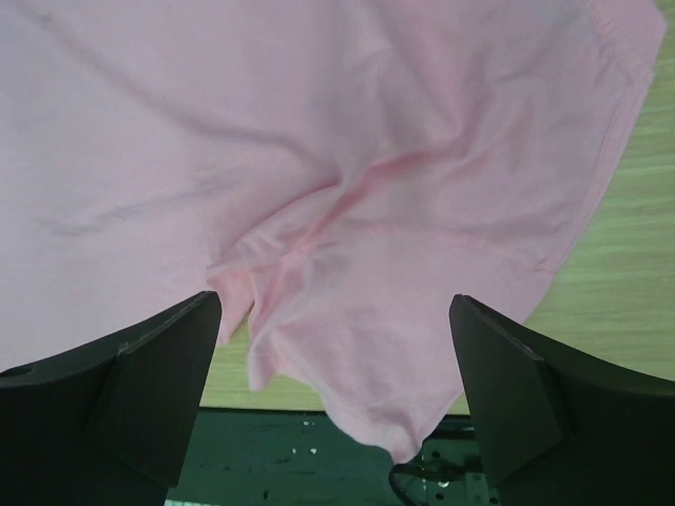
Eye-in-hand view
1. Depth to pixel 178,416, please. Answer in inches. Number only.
4.4
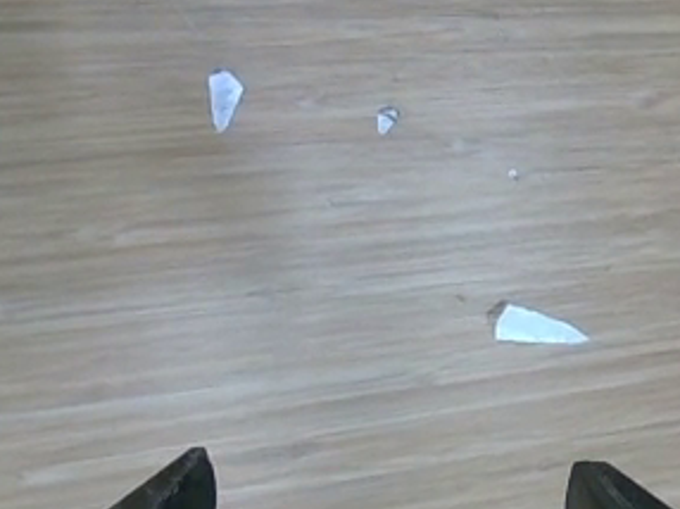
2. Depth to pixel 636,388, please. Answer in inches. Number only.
12.7
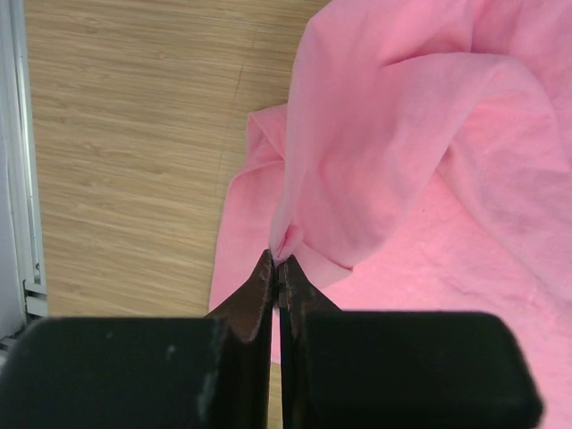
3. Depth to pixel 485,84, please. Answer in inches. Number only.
8.1
